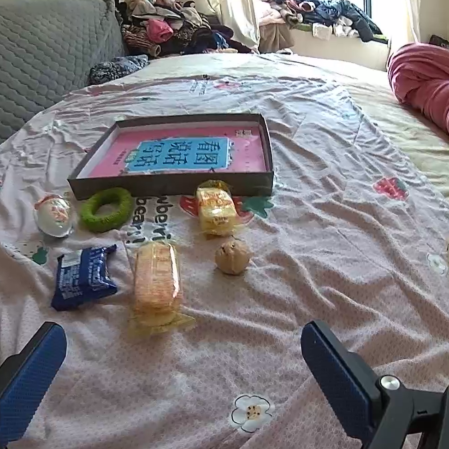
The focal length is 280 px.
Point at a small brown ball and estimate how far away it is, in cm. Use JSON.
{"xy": [233, 257], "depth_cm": 25.3}
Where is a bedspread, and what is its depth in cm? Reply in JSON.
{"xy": [132, 432], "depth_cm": 16.5}
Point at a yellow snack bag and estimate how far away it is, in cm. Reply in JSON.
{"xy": [158, 294], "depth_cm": 22.0}
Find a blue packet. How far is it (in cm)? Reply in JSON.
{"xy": [81, 276], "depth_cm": 26.6}
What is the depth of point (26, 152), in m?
0.59
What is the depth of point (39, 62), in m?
0.87
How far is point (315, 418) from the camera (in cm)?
15.9
